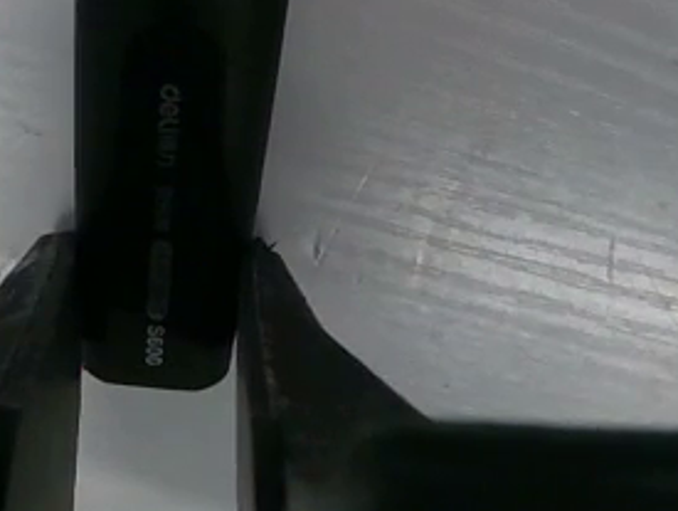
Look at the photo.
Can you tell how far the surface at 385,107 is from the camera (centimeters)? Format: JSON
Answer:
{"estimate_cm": 14.1}
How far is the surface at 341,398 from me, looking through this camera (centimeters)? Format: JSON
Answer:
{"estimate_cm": 8.8}
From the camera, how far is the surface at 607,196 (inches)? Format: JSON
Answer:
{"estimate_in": 6.0}
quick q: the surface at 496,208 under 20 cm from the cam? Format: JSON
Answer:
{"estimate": true}
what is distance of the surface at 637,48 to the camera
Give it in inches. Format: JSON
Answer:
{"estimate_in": 5.5}
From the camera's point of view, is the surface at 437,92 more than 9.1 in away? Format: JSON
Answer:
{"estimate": false}
